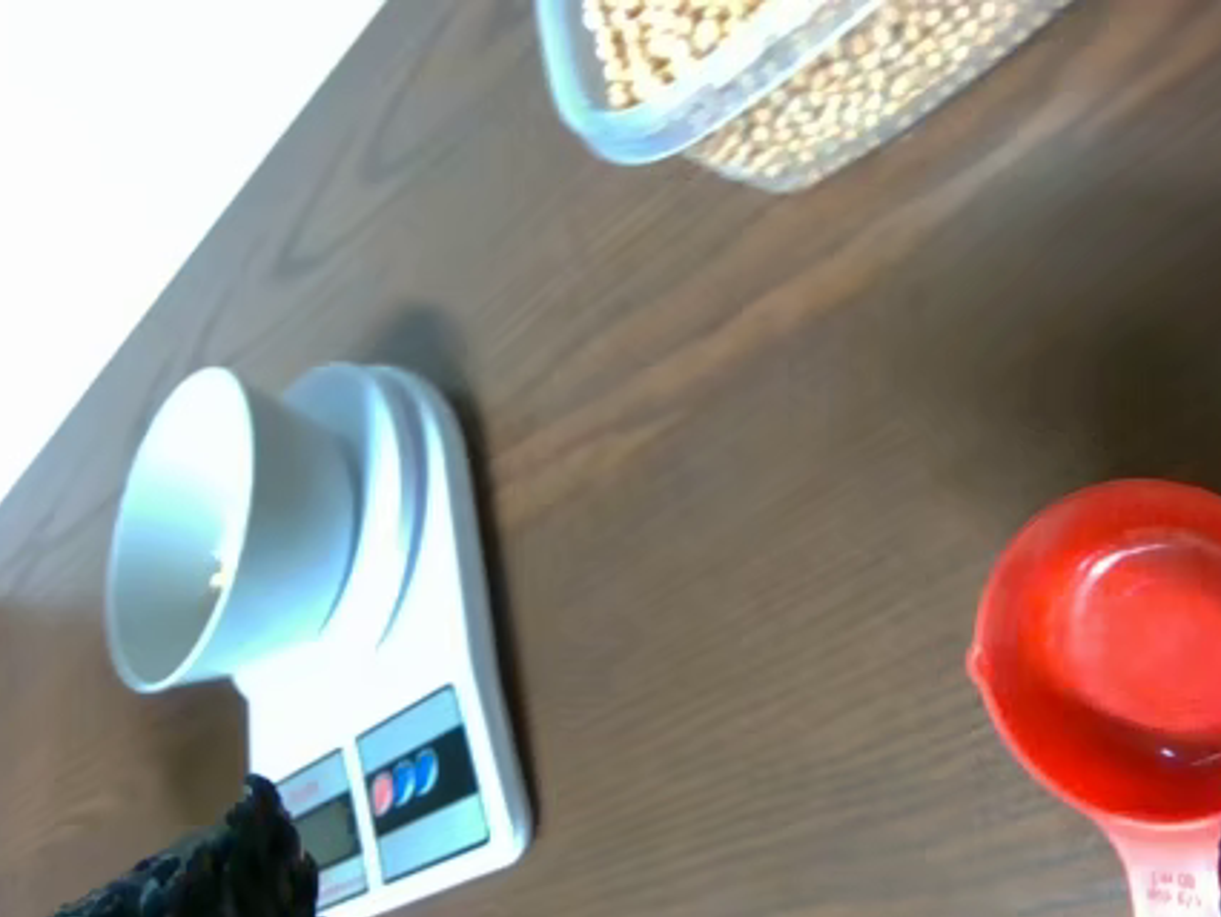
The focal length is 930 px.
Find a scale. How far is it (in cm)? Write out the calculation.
Pixel: (336, 588)
Edges: (122, 676), (489, 612)
Size in the image = √((489 - 122)² + (676 - 612)²) = 373 px
Physical size ≈ 13.8 cm
Depth = focal length · physical size / size in the image = 930 · 13.8 / 373 = 34.4 cm
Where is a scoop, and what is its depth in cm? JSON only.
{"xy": [1159, 626], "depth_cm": 17.8}
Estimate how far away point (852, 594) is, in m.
0.250
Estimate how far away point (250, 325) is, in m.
0.539
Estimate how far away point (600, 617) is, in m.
0.308
